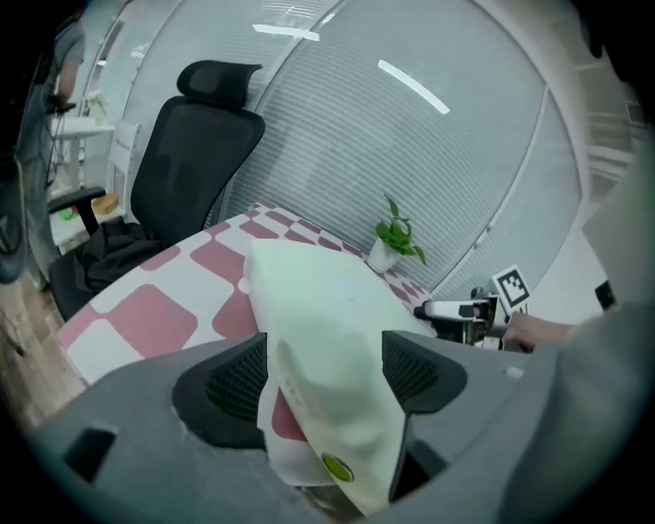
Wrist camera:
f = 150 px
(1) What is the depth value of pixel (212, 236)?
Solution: Approximately 9.1 in.
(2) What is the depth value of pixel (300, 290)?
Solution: Approximately 6.4 in.
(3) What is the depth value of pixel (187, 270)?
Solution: Approximately 6.2 in.
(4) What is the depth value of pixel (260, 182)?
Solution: Approximately 21.3 in.
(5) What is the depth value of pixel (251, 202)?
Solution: Approximately 22.7 in.
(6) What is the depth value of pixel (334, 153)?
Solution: Approximately 19.0 in.
